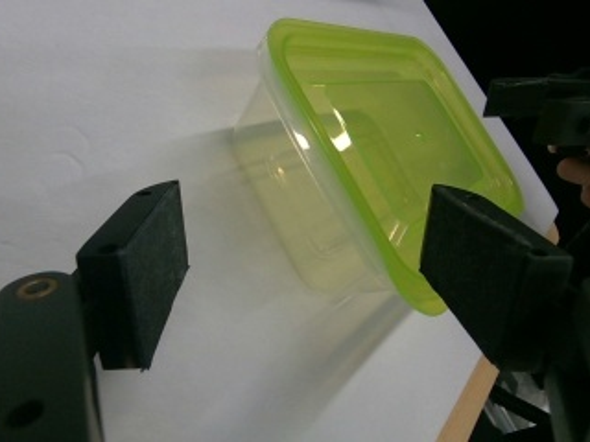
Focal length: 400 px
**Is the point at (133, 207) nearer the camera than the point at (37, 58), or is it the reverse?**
The point at (133, 207).

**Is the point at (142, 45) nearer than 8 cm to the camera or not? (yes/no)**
No.

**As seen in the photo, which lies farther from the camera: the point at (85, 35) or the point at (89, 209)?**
The point at (85, 35).

